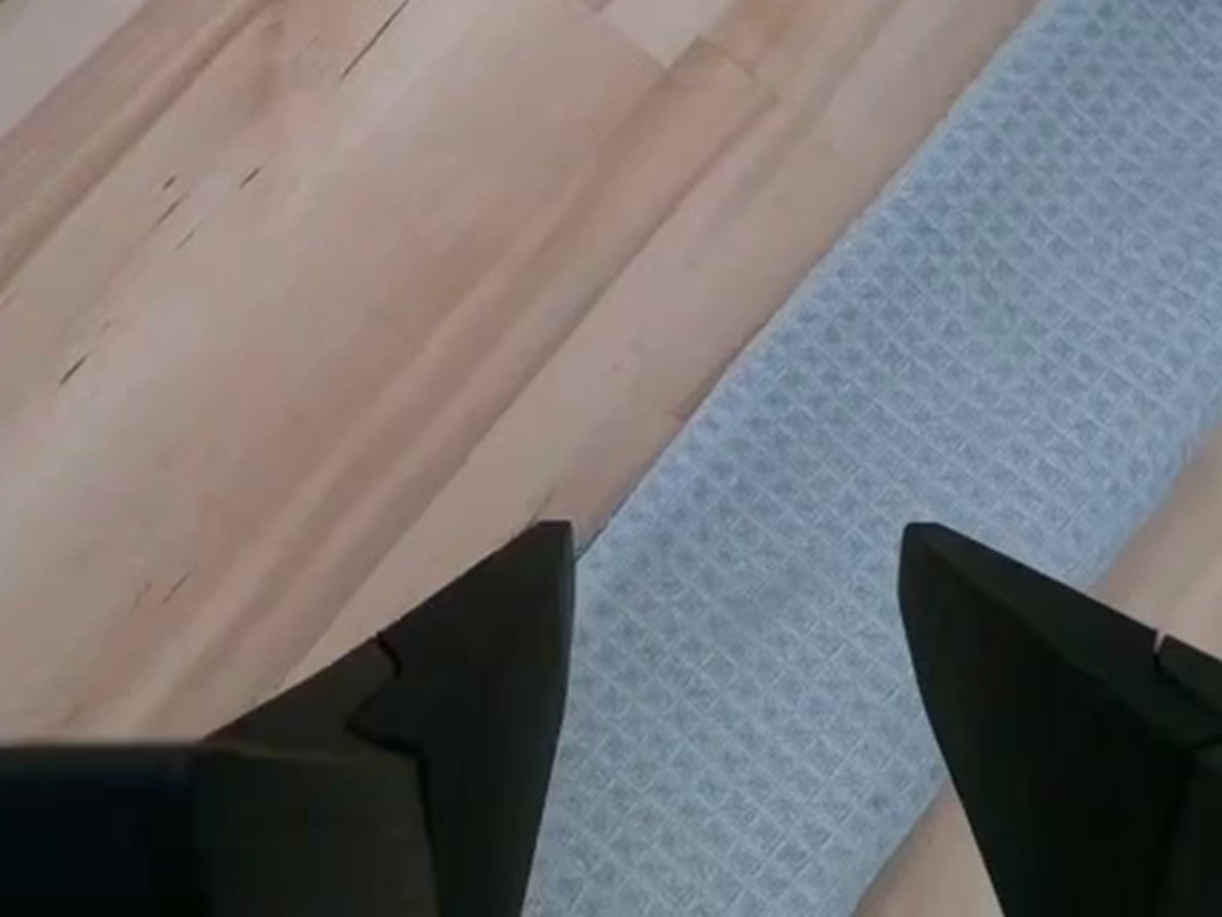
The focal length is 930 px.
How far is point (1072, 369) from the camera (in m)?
0.230
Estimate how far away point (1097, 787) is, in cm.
6.8
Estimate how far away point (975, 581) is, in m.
0.087
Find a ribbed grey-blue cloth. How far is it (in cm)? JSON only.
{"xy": [983, 384], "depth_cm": 22.8}
